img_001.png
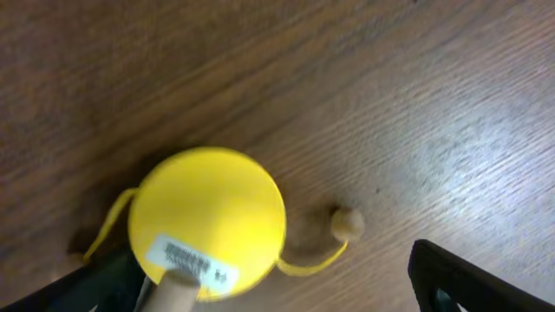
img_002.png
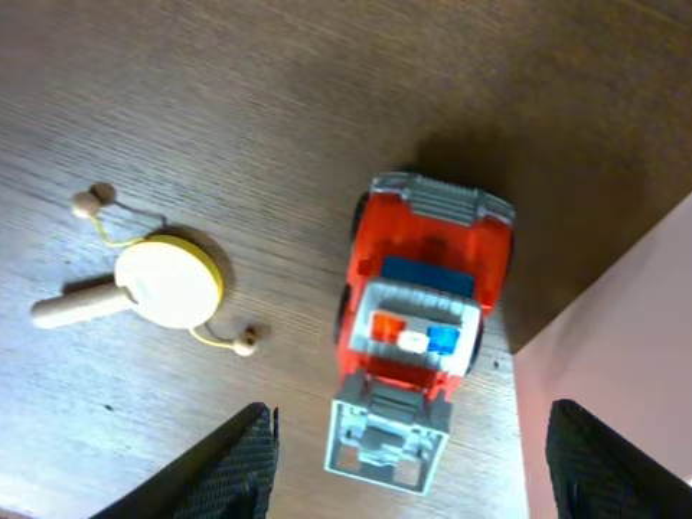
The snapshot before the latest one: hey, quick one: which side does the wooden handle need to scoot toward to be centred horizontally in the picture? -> Right.
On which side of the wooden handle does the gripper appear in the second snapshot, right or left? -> Right.
